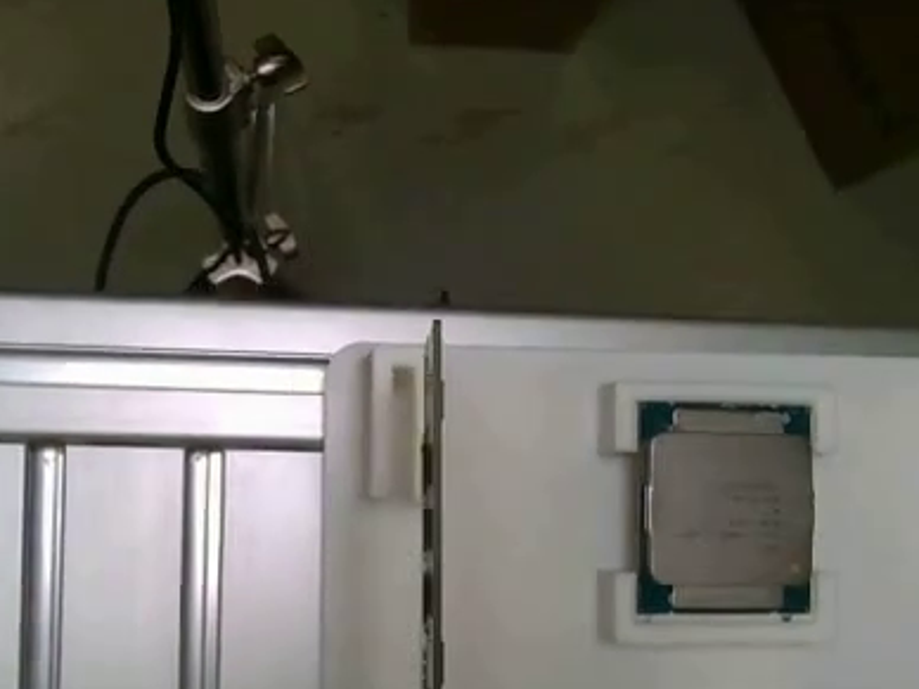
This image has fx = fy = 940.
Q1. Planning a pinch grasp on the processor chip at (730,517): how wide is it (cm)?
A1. Looks like 4.3cm.

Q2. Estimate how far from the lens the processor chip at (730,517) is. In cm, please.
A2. Somewhere near 22.6cm.

